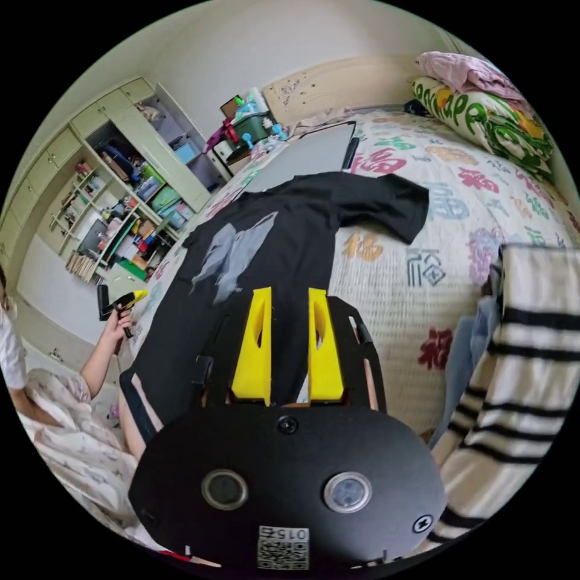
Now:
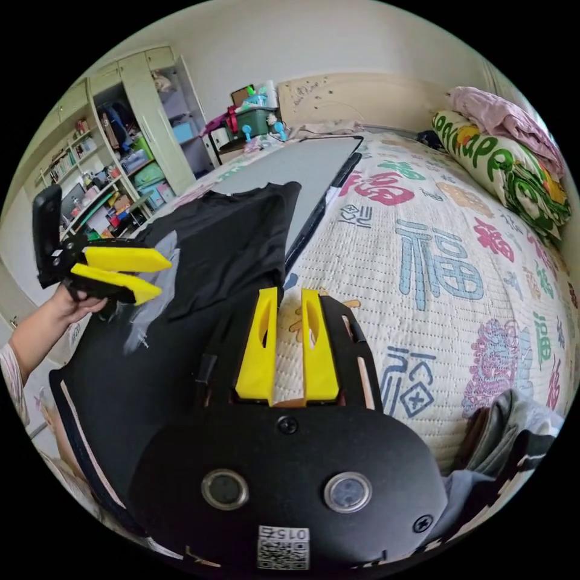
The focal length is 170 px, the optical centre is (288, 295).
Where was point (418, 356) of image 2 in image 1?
[427, 252]
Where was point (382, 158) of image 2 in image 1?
[376, 137]
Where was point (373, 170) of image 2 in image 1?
[371, 150]
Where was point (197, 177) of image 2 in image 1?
[210, 191]
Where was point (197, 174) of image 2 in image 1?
[210, 188]
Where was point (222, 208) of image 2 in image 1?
[263, 201]
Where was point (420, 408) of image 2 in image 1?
[439, 280]
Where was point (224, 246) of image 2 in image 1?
[279, 223]
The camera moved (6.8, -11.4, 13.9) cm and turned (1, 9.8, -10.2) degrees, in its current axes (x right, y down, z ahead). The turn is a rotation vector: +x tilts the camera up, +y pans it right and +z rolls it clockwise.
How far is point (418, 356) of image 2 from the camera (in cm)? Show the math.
Same point in image 1: (427, 252)
Lens distortion: too large to triangulate
Depth ≈ 17.7 cm
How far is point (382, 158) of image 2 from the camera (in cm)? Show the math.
Same point in image 1: (376, 137)
Lens distortion: too large to triangulate
Depth ≈ 60.4 cm
